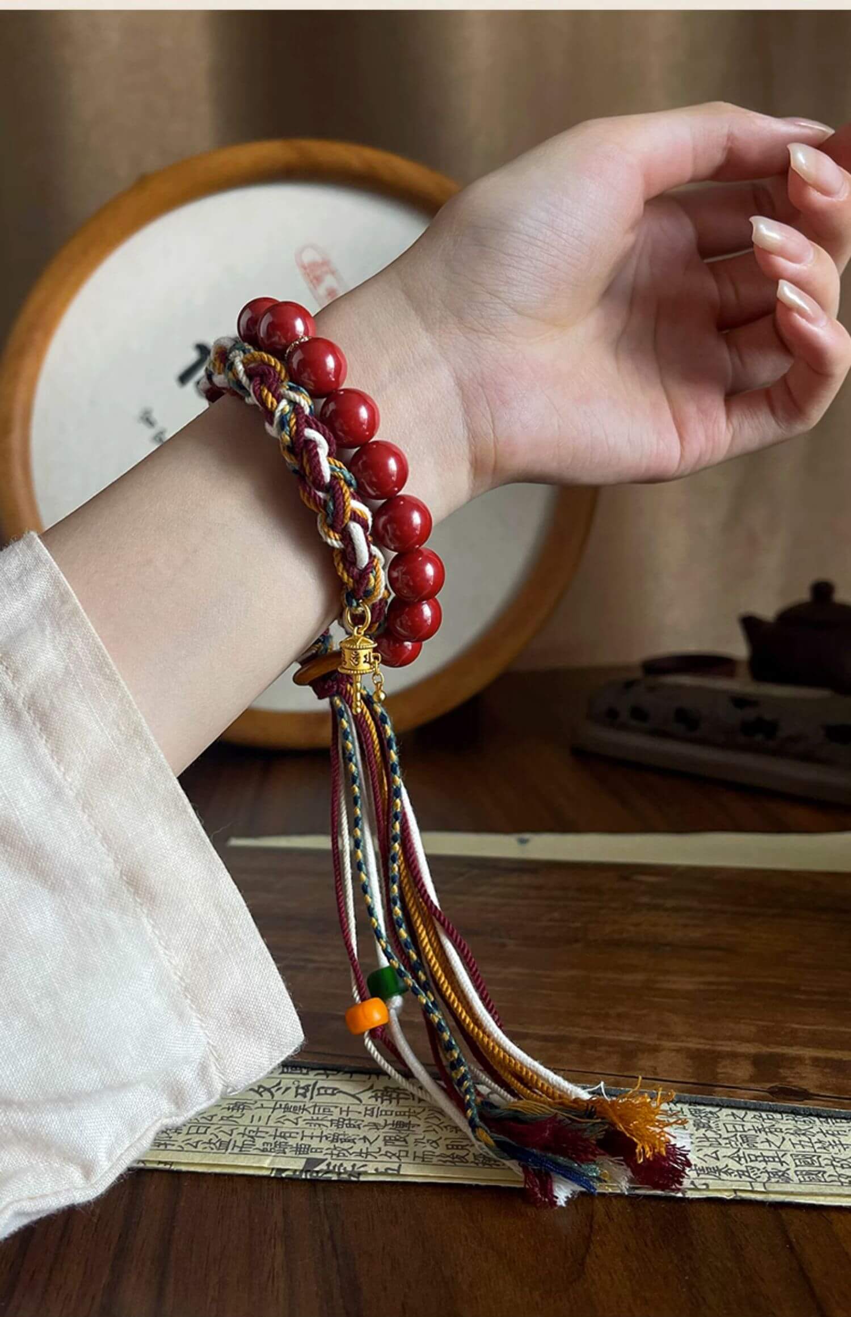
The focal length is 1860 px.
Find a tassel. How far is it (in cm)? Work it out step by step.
Location: (460, 996)
Edges: (314, 684), (590, 1189)
Apparent size = √((590 − 314)² + (1189 − 684)²) = 576 px
Actual size ≈ 12.0 cm
Depth = focal length × actual size / apparent size = 1860 × 12.0 / 576 = 38.8 cm
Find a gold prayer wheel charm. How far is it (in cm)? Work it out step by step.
Location: (360, 656)
Edges: (358, 604), (360, 712)
Apparent size = √((360 − 358)² + (712 − 604)²) = 108 px
Actual size ≈ 2.3 cm
Depth = focal length × actual size / apparent size = 1860 × 2.3 / 108 = 39.6 cm
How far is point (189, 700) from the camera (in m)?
0.386
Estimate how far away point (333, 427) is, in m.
0.391
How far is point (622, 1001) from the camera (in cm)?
42.6
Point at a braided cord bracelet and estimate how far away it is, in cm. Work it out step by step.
Location: (377, 792)
Edges: (258, 298), (542, 1200)
Apparent size = √((542 − 258)² + (1200 − 298)²) = 946 px
Actual size ≈ 19.9 cm
Depth = focal length × actual size / apparent size = 1860 × 19.9 / 946 = 39.1 cm
